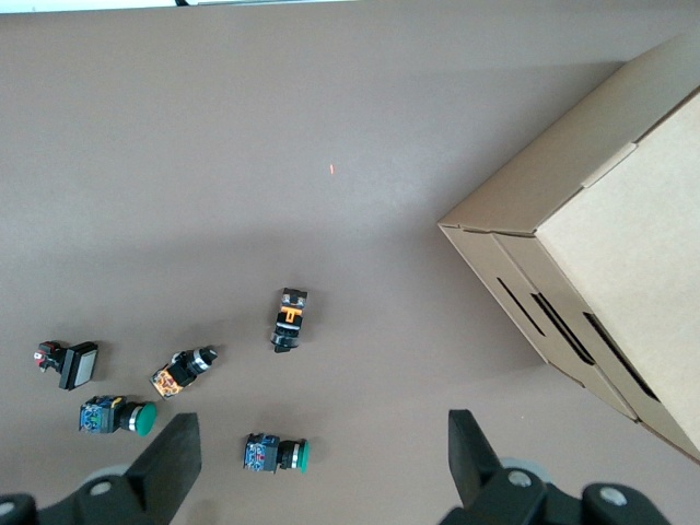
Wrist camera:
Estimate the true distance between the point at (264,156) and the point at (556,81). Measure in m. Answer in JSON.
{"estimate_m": 0.373}
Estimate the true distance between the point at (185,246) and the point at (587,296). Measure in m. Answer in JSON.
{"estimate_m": 0.430}
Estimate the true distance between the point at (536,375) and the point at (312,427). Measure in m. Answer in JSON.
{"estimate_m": 0.307}
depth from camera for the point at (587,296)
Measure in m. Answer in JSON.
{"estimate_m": 0.290}
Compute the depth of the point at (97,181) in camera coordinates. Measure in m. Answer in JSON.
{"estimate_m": 0.497}
